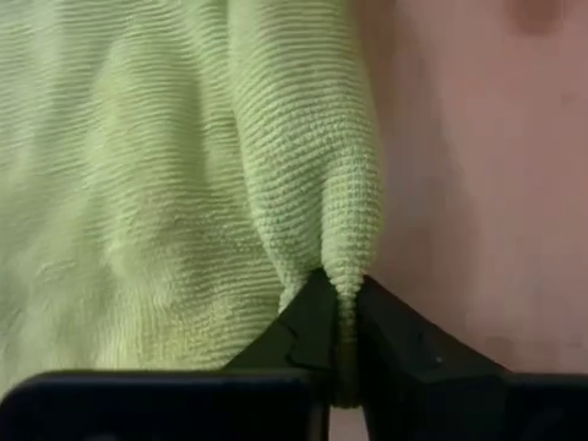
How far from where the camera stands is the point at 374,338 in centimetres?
7.6

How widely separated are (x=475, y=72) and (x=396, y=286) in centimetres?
5.7

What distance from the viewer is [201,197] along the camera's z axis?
0.106 metres

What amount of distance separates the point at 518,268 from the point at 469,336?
0.020 metres

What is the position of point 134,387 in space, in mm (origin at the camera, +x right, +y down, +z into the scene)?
(-14, 15, 35)

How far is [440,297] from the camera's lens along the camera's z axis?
0.093 meters

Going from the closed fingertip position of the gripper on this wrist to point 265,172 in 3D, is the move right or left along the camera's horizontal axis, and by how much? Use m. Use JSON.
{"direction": "left", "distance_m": 0.022}

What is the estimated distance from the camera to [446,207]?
0.094 metres

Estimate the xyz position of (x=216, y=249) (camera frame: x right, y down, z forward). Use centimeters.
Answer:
(-2.0, 0.8, 10.5)

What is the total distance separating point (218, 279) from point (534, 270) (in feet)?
0.256

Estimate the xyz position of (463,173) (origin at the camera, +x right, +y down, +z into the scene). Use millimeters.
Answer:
(42, -12, 95)

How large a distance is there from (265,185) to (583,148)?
7.9 centimetres

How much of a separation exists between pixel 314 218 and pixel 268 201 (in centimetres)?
1.2

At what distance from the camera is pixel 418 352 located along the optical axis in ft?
0.208

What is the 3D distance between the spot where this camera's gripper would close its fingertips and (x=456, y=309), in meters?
0.029

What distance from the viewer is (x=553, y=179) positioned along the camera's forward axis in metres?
0.094

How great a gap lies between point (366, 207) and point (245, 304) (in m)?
0.039

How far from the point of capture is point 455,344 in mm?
66

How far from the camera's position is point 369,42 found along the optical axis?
0.102 metres

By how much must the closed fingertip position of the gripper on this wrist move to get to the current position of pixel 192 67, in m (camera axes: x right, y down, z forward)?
(-0.043, -0.063, 0.004)

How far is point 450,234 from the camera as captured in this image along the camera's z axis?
3.69 inches
